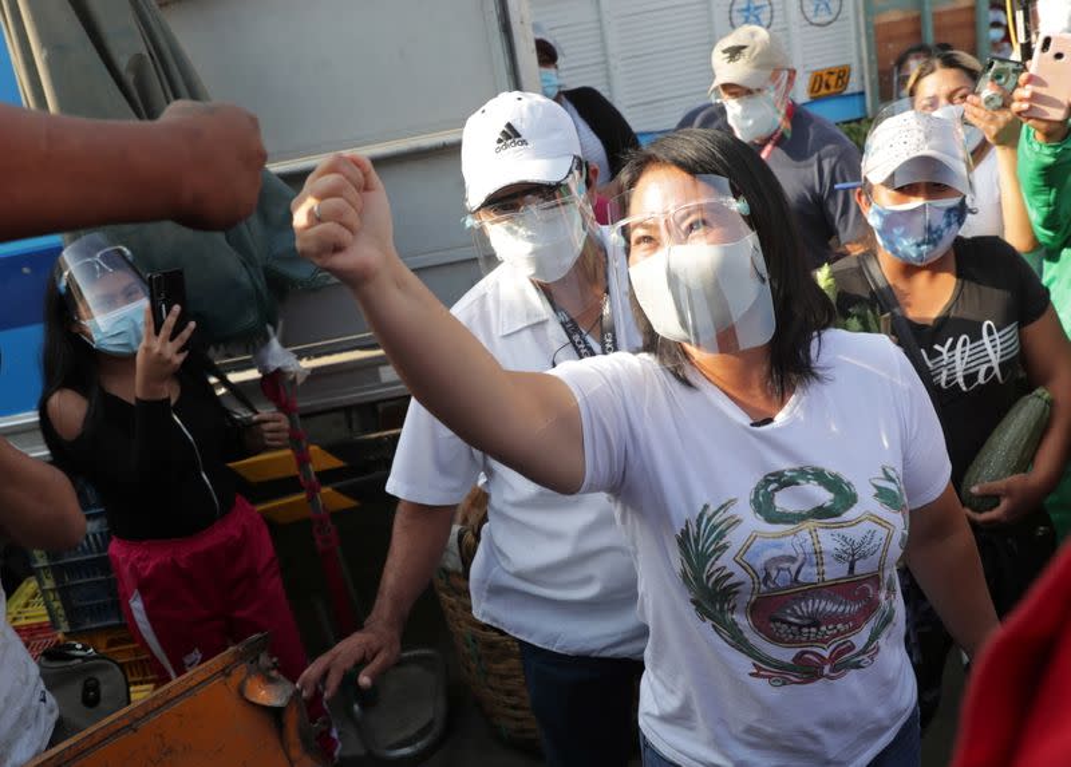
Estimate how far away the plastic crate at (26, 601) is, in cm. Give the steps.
Edge pixels: (31, 576), (46, 623)
True size ≈ 19.2 cm
Apparent size = √((46 − 31)² + (623 − 576)²) = 49 px
Focal length ≈ 990 px
Depth = focal length × true size ÷ apparent size = 990 × 19.2 ÷ 49 = 387.9 cm
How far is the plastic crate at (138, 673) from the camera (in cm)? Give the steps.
Edge pixels: (119, 661), (156, 683)
True size ≈ 16.4 cm
Apparent size = √((156 − 119)² + (683 − 661)²) = 43 px
Depth = focal length × true size ÷ apparent size = 990 × 16.4 ÷ 43 = 377.6 cm
